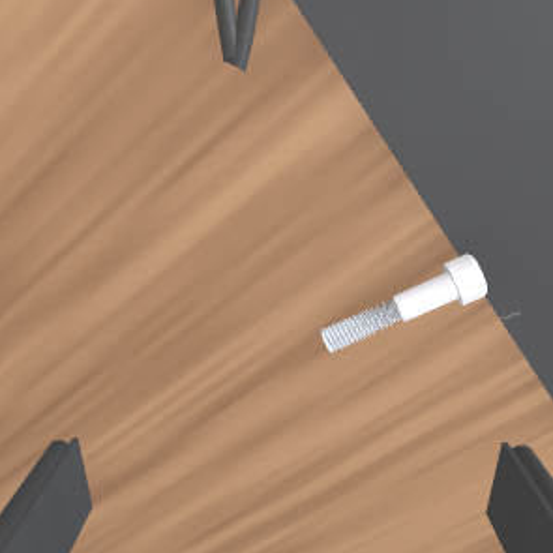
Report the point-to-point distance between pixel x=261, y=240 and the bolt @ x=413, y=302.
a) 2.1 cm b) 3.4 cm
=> b)
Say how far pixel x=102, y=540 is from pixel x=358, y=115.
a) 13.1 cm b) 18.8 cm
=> a)
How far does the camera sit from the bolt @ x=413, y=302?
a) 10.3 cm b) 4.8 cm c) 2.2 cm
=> a)
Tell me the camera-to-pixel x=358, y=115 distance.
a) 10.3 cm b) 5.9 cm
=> a)
